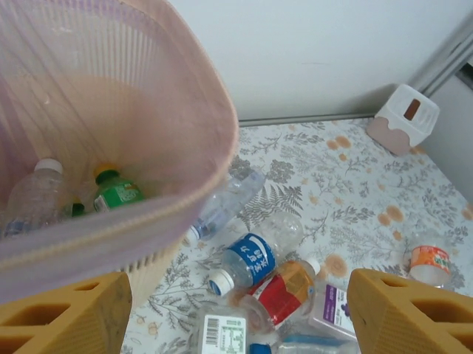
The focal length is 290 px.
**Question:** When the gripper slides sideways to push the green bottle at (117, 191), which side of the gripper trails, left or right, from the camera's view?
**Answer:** Right

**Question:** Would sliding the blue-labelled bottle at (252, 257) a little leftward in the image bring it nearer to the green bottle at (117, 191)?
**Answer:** Yes

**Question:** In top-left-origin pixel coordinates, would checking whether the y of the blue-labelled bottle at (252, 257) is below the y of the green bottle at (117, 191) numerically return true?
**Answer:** No

